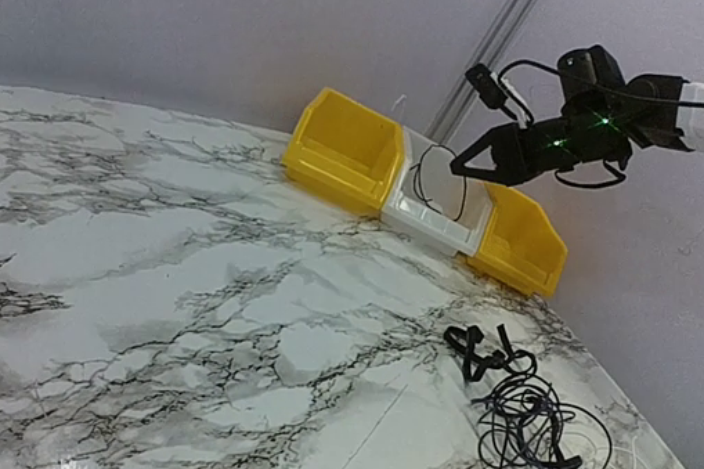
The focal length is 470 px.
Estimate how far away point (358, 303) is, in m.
0.393
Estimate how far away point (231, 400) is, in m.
0.256
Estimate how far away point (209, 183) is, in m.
0.426
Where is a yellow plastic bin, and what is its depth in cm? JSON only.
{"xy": [339, 137], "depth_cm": 63.2}
